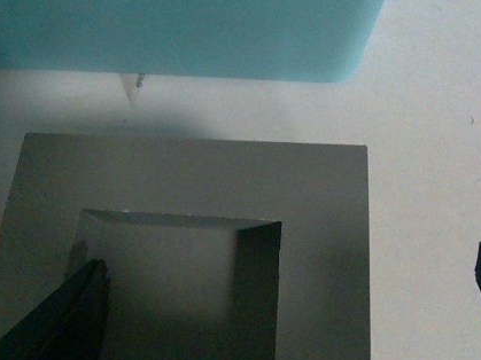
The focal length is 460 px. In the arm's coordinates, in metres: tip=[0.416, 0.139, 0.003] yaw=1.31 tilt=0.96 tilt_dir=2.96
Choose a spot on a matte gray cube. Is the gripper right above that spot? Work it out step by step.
Matte gray cube: at (318, 200)
Going straight down, the gripper lands at: (272, 265)
Error right in the image ≈ 0.012 m
Error up in the image ≈ 0.014 m
Image right, in the arm's axes = (cos(yaw), sin(yaw)) = (cos(1.31), sin(1.31)) = (0.258, 0.966)
Image up, in the arm's axes = (-sin(yaw), cos(yaw)) = (-0.966, 0.258)
Move = error right * image right + error up * image up = 0.012 * (0.258, 0.966) + 0.014 * (-0.966, 0.258) = (-0.010, 0.015) m
Goal = tip + move = (0.416, 0.139) + (-0.010, 0.015) = (0.406, 0.154) m
Distance to move = sqrt((-0.010)^2 + 0.015^2) = 0.018 m
Lined up (within 0.02 m)? 0.018 < 0.02, so yes
